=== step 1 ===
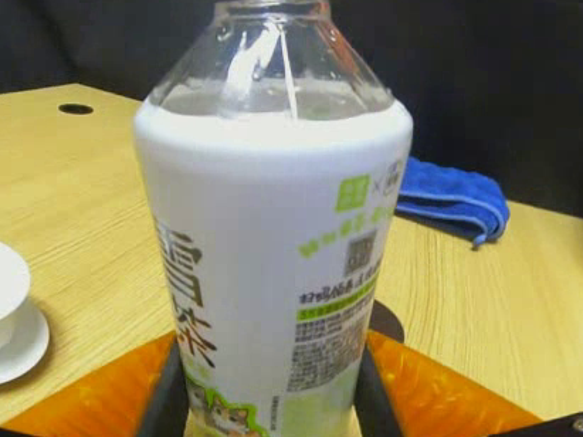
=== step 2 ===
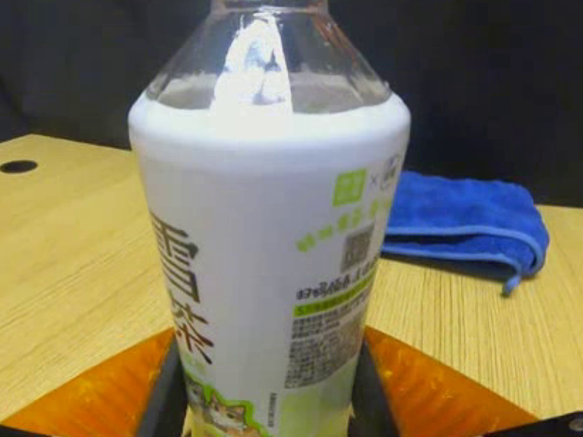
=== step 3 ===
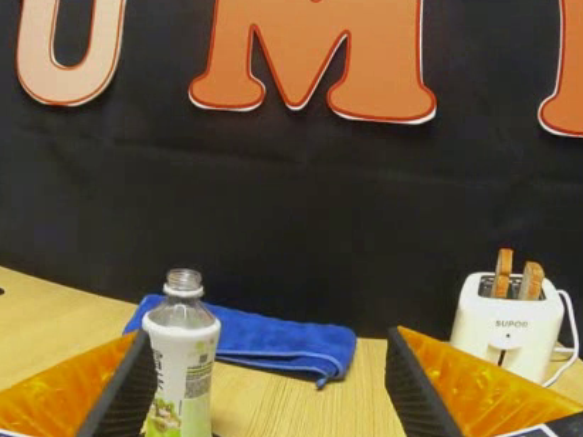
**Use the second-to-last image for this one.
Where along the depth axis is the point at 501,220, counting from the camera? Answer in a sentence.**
Relative to the camera, the point at 501,220 sits at a depth of 337 millimetres.

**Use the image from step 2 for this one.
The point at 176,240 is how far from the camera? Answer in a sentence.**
Seen from the camera, the point at 176,240 lies at a depth of 88 millimetres.

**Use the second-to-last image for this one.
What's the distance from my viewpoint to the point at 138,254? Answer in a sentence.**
The range from the camera to the point at 138,254 is 341 millimetres.

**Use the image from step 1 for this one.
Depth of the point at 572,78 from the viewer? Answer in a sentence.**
The depth of the point at 572,78 is 461 millimetres.

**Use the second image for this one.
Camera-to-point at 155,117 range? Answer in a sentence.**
Relative to the camera, the point at 155,117 sits at a depth of 77 millimetres.

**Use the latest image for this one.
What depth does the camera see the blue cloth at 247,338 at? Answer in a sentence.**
The camera is separated from the blue cloth at 247,338 by 606 millimetres.

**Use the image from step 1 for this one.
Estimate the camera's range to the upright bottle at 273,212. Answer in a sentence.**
The distance from the camera to the upright bottle at 273,212 is 80 millimetres.

